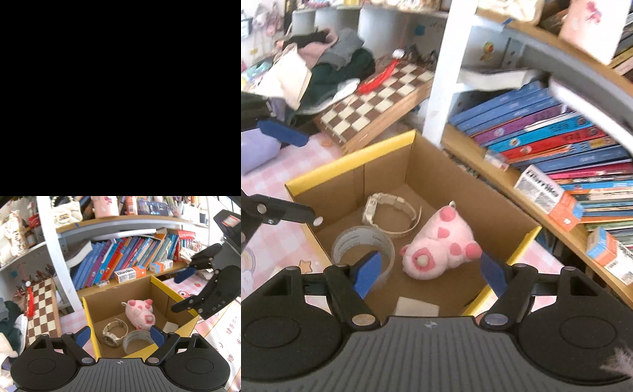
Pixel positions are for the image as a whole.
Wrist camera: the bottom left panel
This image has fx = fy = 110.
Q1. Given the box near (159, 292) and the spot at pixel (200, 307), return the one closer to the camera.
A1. The spot at pixel (200, 307) is closest.

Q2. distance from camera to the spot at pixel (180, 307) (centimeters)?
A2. About 17 centimeters from the camera.

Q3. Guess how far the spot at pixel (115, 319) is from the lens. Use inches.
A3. That's 15 inches.

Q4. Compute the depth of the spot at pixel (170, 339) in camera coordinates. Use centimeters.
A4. The spot at pixel (170, 339) sits about 8 centimeters away.

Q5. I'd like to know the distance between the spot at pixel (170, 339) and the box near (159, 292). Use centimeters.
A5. 28 centimeters or so.

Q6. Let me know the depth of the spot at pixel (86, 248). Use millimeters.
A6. 376 millimeters.

